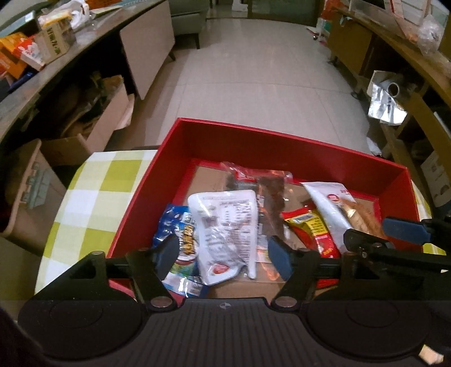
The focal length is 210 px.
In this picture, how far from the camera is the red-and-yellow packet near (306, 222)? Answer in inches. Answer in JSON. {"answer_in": 7.6}
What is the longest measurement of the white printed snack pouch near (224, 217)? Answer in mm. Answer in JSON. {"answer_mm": 82}
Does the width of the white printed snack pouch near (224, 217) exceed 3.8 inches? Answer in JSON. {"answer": false}
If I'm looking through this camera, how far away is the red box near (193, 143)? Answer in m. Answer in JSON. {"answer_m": 0.246}
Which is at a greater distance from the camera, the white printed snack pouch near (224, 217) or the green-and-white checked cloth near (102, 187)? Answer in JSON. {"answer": "green-and-white checked cloth"}
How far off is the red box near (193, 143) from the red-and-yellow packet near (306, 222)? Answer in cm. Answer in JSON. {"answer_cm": 15.6}
